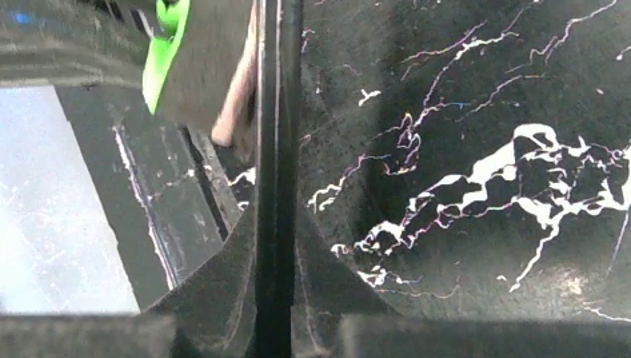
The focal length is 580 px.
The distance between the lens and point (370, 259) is 0.368 metres.
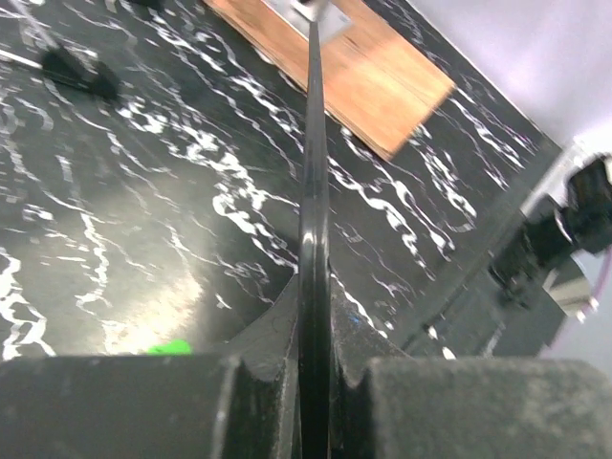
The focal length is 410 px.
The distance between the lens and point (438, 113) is 0.605 metres.
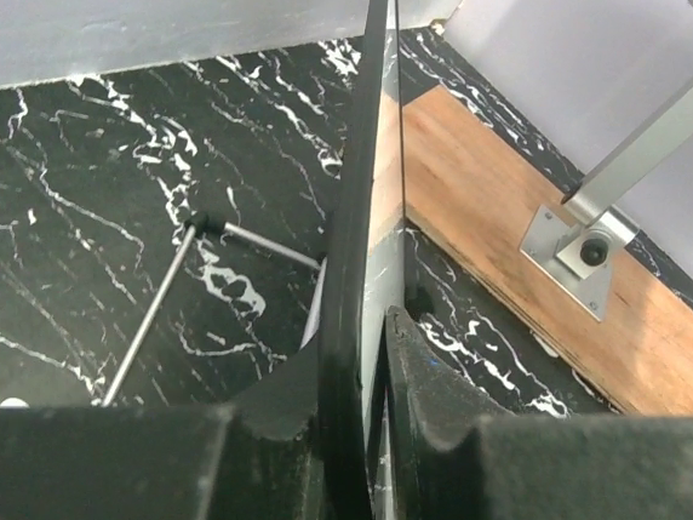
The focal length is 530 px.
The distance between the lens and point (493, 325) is 0.409 metres.
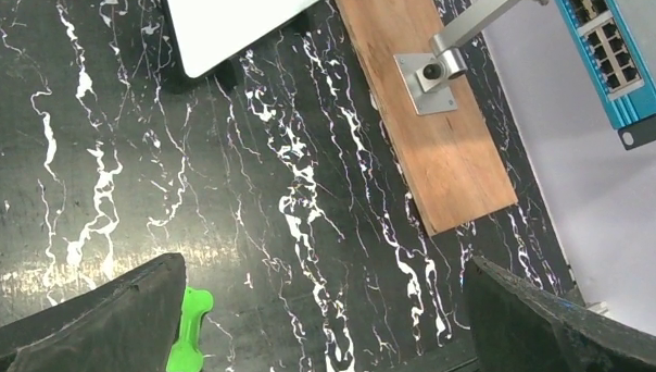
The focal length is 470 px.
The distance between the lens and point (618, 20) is 0.400 metres.
